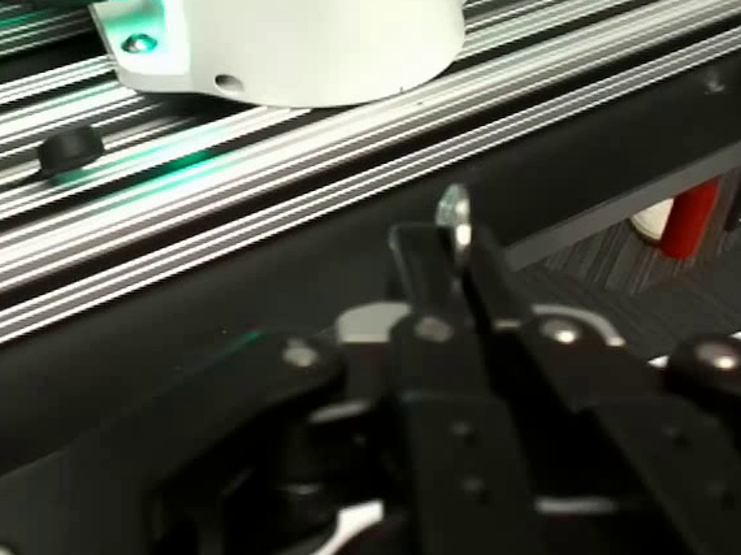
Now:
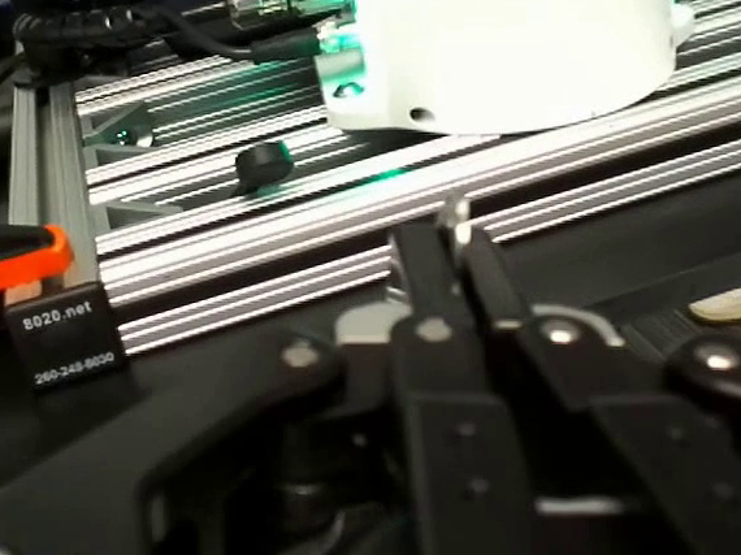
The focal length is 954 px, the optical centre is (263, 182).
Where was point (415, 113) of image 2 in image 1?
[220, 79]
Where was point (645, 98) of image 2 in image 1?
[445, 70]
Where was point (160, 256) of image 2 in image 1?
out of view
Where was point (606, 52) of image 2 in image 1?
[415, 26]
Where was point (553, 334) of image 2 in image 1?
on the gripper
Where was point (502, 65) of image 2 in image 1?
[318, 39]
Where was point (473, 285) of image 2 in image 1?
on the gripper
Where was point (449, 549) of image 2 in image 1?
on the gripper
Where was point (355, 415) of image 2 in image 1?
on the gripper
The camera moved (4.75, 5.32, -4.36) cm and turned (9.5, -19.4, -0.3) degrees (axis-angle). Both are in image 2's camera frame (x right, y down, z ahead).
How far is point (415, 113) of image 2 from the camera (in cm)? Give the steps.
Match in image 1: (220, 79)
Lens distortion: small
Without the rotation = (220, 79) rotated by (-9.5, 19.4, 0.3) degrees = (552, 239)
Disparity in x = 552 − 415 = 137 px
Pixels from centre = 552 − 263 = 289 px
Depth = (focal length × move right − pixels from centre × move ahead) / disparity = (954 × 4.75 − 289 × (-4.36)) / 137 = (4531.5 − (-1260.04)) / 137 = 5791.54 / 137 = 42.3 cm
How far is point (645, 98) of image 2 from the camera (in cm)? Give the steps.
Match in image 1: (445, 70)
Lens distortion: small
Without the rotation = (445, 70) rotated by (-9.5, 19.4, 0.3) degrees = (817, 228)
Disparity in x = 817 − 645 = 172 px
Pixels from centre = 817 − 263 = 554 px
Depth = (focal length × move right − pixels from centre × move ahead) / disparity = (954 × 4.75 − 554 × (-4.36)) / 172 = (4531.5 − (-2415.44)) / 172 = 6946.94 / 172 = 40.4 cm
